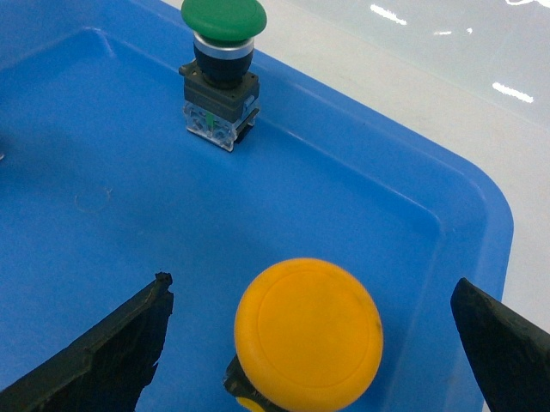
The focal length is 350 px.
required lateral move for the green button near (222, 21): Left
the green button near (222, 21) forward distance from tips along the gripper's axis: 9.7 cm
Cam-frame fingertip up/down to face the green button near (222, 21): Up
